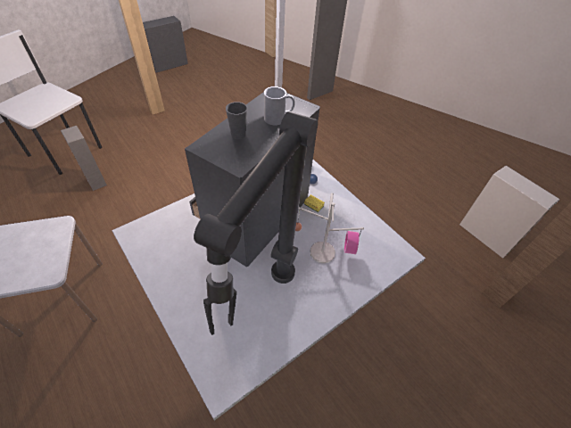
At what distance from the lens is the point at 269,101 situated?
127.8cm

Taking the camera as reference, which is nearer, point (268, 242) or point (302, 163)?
point (302, 163)

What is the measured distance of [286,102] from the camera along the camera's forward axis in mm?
1453

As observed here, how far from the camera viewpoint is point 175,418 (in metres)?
1.741

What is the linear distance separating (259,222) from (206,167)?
341mm

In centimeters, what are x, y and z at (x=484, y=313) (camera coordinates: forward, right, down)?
(216.8, 122.4, 61.4)

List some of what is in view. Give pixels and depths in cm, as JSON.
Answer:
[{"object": "sponge", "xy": [314, 203], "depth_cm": 180.1}, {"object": "mug", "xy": [276, 104], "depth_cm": 128.5}, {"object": "cup", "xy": [237, 119], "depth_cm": 121.3}]

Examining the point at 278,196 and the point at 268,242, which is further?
the point at 268,242

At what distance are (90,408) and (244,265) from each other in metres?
1.083

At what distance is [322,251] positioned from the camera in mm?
1624

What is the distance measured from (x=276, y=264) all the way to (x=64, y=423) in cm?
129.4

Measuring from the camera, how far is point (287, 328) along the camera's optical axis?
1408mm

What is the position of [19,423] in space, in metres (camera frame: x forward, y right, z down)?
(1.705, -1.271, 0.998)

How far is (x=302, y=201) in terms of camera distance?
1.806m

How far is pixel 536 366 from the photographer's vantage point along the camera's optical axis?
1.972 metres

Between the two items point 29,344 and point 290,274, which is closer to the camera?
point 290,274

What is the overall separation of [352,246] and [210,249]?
0.798 m

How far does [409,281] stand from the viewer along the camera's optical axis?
7.523ft
